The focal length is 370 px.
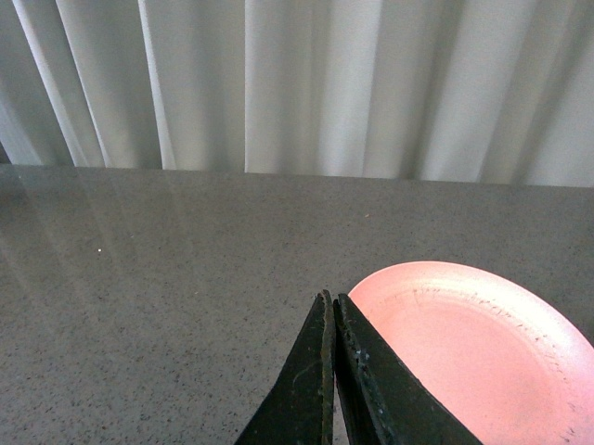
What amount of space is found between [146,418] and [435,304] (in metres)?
0.293

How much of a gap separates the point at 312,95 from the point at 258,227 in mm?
235

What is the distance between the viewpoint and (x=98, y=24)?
1.739ft

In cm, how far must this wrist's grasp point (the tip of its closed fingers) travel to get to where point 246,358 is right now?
26.4

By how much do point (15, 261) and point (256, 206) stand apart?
1.054 ft

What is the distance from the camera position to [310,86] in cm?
58.2

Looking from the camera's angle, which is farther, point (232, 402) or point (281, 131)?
point (281, 131)

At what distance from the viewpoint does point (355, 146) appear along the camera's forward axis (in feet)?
1.998

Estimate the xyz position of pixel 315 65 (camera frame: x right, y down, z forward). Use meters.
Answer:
(0.029, -0.248, 0.563)

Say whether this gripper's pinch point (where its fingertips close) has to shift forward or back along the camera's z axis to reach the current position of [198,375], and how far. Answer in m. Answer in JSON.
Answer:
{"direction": "forward", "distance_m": 0.224}

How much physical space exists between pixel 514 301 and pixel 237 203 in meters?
0.390

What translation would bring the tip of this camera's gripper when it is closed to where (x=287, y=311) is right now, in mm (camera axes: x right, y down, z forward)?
(-18, 66, 287)

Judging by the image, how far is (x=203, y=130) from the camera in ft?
2.054

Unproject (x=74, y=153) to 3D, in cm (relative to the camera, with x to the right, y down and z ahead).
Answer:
(-40.6, -13.7, 67.2)

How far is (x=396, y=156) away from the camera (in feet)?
2.047

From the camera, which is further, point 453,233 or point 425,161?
point 425,161

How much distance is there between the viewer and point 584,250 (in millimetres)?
476

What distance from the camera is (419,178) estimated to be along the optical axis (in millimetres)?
654

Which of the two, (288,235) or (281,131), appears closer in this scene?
(288,235)

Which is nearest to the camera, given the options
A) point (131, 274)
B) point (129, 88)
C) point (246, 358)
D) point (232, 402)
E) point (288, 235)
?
point (232, 402)

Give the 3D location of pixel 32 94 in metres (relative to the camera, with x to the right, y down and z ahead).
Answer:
(-0.450, -0.229, 0.627)

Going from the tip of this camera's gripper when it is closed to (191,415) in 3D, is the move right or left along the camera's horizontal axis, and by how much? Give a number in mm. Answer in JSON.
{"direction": "left", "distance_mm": 93}

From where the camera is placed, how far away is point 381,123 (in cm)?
58.6

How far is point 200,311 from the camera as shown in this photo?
1.275ft

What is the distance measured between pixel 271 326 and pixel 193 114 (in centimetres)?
39.4

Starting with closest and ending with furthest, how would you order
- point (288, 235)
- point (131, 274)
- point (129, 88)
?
point (131, 274) → point (288, 235) → point (129, 88)

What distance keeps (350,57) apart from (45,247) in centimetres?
49.5
